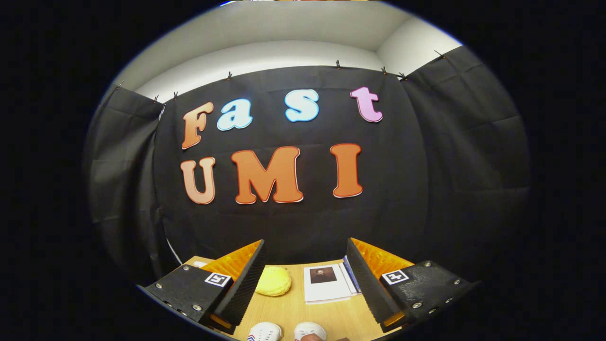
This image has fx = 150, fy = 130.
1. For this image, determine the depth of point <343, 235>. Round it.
Roughly 80 centimeters.
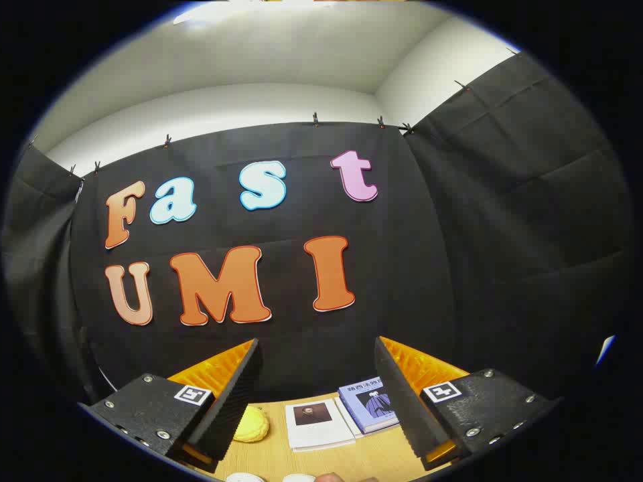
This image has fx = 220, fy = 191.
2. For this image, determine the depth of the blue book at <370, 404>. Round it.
Roughly 38 centimeters.
